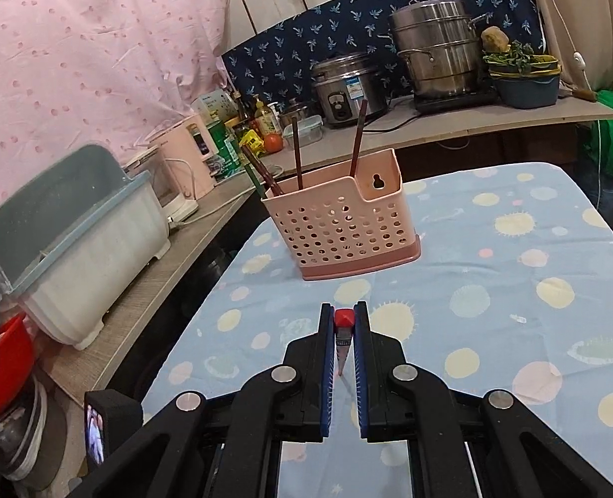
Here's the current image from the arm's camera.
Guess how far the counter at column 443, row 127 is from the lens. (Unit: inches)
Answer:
28.8 in.
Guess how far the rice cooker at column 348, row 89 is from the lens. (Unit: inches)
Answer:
38.3 in.
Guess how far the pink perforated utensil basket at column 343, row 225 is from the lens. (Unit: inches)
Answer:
16.0 in.
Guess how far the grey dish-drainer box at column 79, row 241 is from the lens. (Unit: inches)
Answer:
17.5 in.
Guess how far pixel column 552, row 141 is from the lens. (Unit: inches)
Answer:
26.4 in.
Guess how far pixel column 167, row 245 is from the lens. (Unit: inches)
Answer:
26.5 in.
